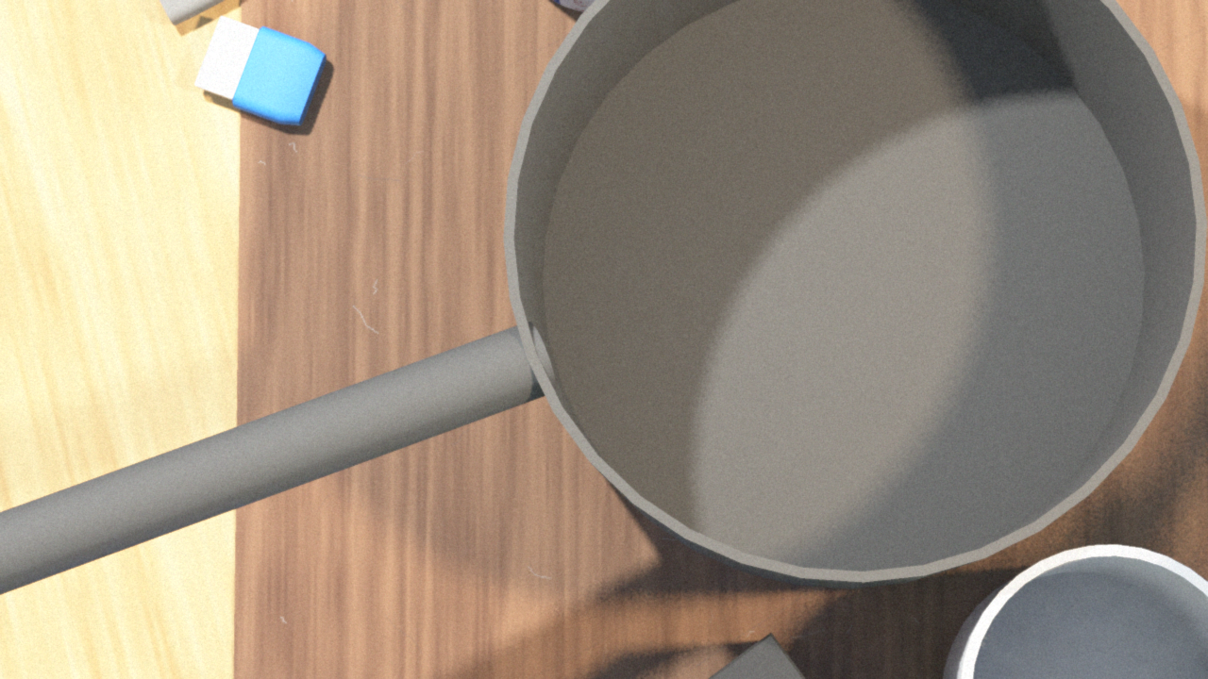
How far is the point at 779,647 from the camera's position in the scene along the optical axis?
1.145 metres

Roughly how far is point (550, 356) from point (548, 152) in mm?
66

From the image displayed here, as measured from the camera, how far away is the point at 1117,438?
3.743ft

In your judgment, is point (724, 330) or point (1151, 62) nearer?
point (1151, 62)

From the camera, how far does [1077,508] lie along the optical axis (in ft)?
4.010

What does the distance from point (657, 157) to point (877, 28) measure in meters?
0.080

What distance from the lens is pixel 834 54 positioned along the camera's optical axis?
4.055 feet

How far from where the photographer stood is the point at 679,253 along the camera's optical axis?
1231 millimetres

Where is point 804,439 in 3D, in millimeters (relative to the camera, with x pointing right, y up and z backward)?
(62, -31, -1223)

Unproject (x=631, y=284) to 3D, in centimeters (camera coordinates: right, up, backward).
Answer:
(0.9, 1.7, -123.0)

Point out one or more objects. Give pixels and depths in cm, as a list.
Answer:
- plug (261, 71): 123.4 cm

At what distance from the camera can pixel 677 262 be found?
4.037 ft

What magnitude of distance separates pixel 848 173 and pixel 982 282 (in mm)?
54

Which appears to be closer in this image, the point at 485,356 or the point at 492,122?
the point at 485,356

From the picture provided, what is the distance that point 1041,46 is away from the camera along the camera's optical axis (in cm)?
122.2

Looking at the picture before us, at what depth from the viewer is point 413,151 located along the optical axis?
1241 millimetres

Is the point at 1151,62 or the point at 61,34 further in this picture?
the point at 61,34

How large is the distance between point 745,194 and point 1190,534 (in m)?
0.174
